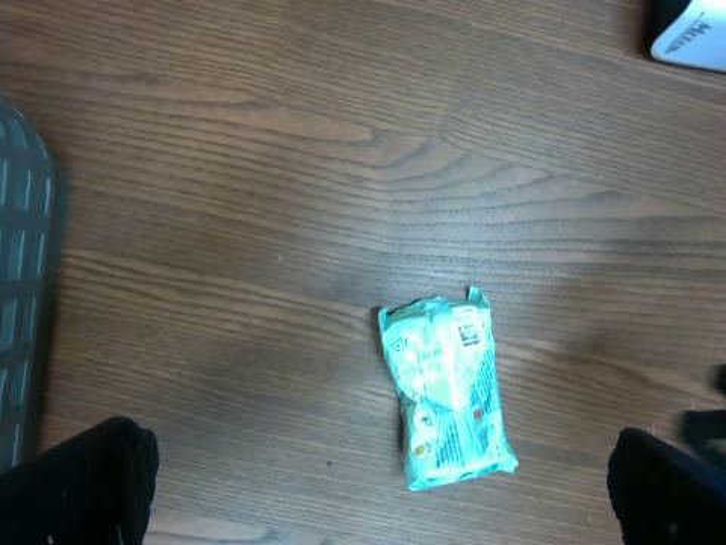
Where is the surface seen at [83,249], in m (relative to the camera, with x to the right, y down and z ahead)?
(-0.184, -0.015, 0.328)

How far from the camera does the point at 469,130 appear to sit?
1.131ft

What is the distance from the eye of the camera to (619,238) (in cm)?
35.2

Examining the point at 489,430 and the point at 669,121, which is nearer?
the point at 489,430

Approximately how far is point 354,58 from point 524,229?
16.8cm

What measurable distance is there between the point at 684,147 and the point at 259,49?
31.5 cm

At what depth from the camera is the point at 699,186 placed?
35.6 centimetres

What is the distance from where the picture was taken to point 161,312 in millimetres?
332

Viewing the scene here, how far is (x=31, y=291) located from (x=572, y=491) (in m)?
0.38

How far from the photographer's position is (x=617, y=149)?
35.2 cm

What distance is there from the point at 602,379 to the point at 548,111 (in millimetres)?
198

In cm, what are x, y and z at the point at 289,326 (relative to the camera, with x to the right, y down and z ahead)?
(-5.0, 3.7, 33.7)

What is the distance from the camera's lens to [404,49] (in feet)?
1.12

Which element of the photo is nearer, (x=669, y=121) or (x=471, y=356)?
(x=471, y=356)

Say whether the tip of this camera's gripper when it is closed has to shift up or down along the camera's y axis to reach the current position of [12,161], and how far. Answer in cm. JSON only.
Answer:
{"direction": "up", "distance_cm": 8.9}

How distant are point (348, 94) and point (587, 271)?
0.694ft

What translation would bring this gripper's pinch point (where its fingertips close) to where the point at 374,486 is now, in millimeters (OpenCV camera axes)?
(6, 115, 247)

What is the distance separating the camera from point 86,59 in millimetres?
328

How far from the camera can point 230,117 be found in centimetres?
33.4

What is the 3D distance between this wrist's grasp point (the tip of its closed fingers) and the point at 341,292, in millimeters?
245

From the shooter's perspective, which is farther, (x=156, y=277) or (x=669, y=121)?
(x=669, y=121)

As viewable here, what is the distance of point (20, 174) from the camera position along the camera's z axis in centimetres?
25.4

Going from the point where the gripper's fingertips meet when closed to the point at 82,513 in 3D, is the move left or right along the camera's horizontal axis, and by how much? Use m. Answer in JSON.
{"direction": "left", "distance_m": 0.047}

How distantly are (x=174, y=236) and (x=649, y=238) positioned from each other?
0.34 meters

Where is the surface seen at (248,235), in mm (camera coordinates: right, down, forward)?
(-77, -25, 335)
